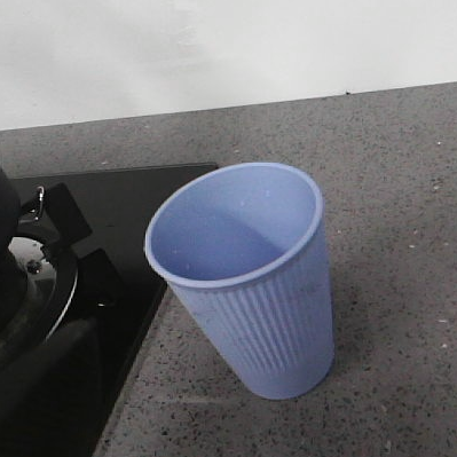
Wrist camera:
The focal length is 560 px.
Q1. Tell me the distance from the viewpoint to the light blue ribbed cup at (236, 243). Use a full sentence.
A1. Relative to the camera, the light blue ribbed cup at (236, 243) sits at a depth of 299 mm.

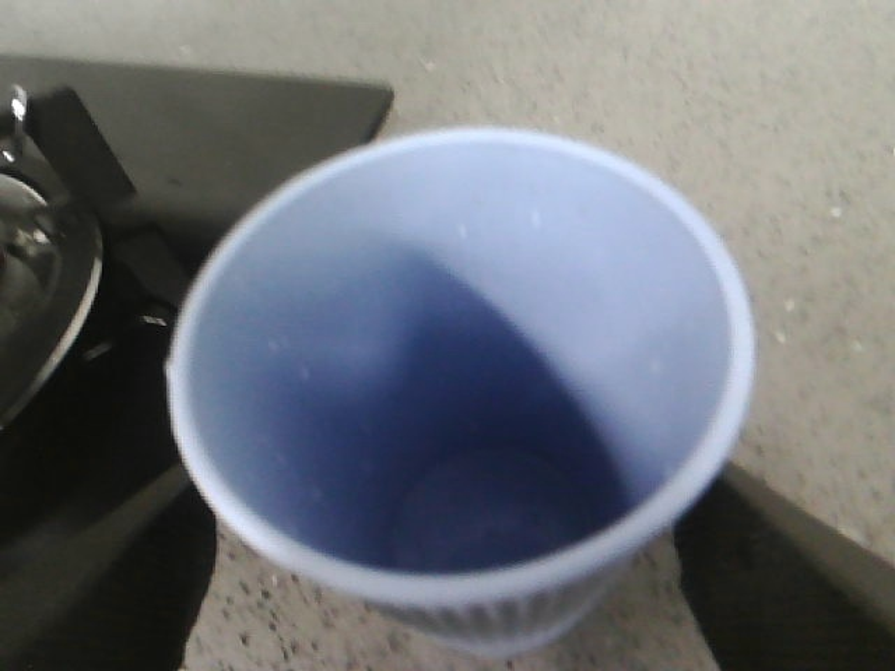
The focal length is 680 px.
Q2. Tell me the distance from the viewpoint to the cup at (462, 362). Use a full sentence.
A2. Relative to the camera, the cup at (462, 362) sits at a depth of 164 mm.

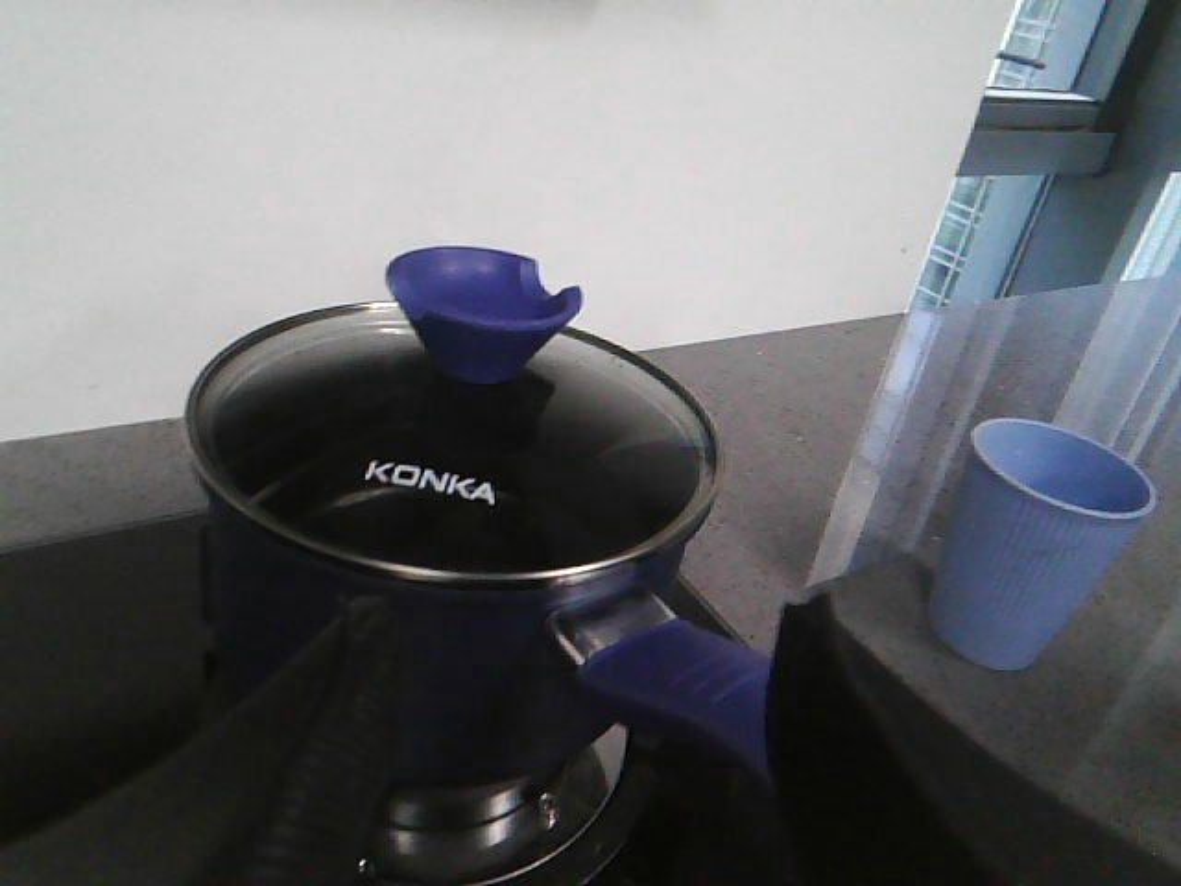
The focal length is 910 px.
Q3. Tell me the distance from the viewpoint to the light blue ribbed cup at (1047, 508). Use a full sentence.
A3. Relative to the camera, the light blue ribbed cup at (1047, 508) sits at a depth of 399 mm.

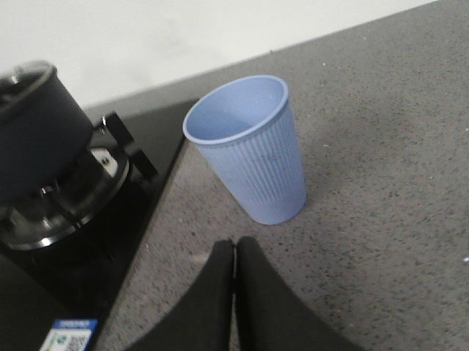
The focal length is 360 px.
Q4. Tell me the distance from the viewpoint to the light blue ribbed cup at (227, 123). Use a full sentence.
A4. Relative to the camera, the light blue ribbed cup at (227, 123) sits at a depth of 296 mm.

